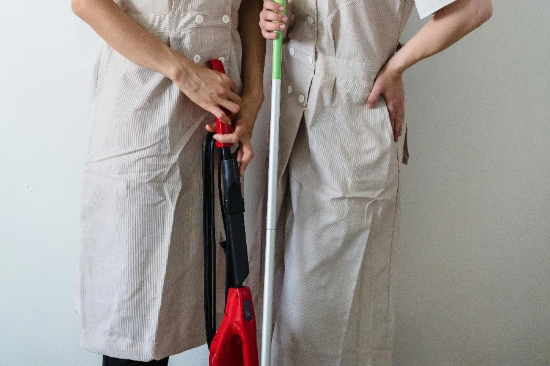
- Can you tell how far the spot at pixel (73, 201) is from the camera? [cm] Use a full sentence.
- Relative to the camera, the spot at pixel (73, 201) sits at a depth of 212.5cm.
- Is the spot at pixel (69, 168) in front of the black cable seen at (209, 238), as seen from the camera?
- no
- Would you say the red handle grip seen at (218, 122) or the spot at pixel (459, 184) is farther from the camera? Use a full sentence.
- Between the red handle grip seen at (218, 122) and the spot at pixel (459, 184), the one lying at greater depth is the spot at pixel (459, 184).
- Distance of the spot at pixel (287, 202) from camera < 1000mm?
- no
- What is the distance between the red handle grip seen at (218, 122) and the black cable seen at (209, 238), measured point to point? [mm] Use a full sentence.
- Going straight from the red handle grip seen at (218, 122) to the black cable seen at (209, 238) covers 252mm.
